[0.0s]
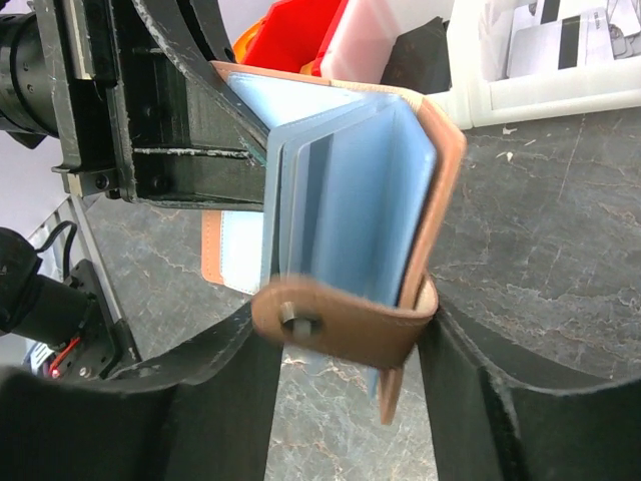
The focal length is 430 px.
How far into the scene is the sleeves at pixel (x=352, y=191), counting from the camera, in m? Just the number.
0.120
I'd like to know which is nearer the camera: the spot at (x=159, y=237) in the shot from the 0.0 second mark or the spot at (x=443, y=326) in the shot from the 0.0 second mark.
spot at (x=443, y=326) in the shot from the 0.0 second mark
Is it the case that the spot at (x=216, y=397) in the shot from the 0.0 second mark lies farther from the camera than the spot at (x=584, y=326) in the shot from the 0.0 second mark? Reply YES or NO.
NO
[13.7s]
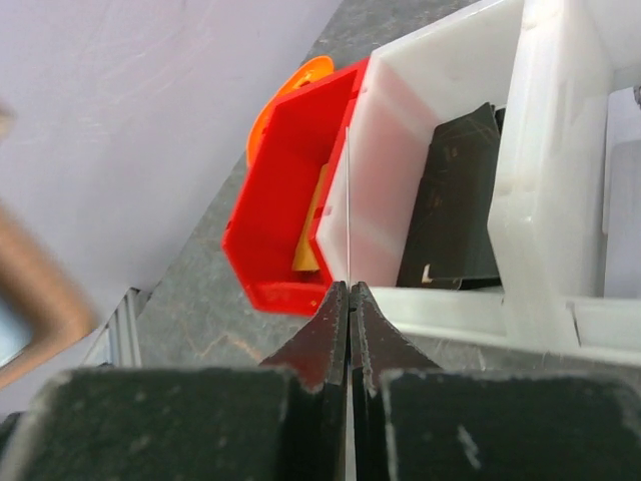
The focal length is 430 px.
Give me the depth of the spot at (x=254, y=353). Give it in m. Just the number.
0.395
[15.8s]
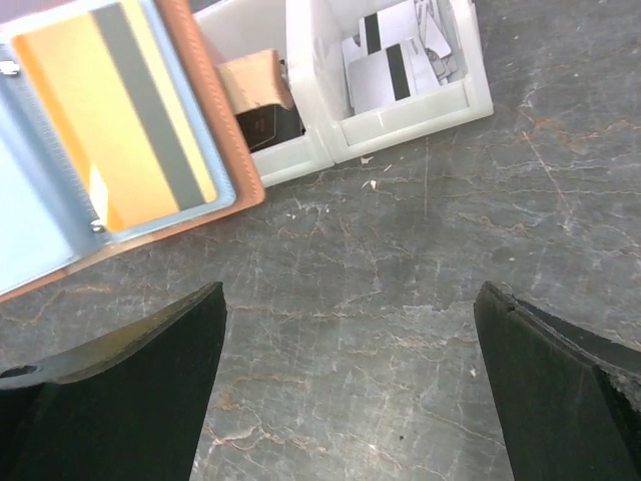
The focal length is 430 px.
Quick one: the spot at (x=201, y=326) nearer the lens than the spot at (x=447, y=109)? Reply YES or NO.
YES
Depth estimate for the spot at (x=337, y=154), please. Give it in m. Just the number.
0.325
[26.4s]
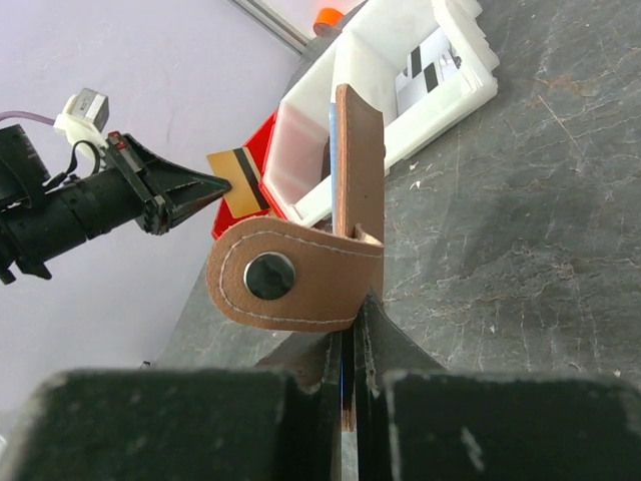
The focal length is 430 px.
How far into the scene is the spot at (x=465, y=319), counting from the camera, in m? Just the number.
0.268
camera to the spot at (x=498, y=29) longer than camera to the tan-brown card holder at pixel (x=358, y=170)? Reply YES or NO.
YES
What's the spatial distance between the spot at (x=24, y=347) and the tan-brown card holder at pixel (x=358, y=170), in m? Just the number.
0.808
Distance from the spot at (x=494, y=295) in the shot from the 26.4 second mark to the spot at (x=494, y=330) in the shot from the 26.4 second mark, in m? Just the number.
0.022
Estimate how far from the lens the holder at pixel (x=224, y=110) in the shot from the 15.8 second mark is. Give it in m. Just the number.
0.189
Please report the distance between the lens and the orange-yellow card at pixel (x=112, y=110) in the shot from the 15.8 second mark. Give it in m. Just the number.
0.186
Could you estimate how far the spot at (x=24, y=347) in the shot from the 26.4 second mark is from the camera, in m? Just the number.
0.738
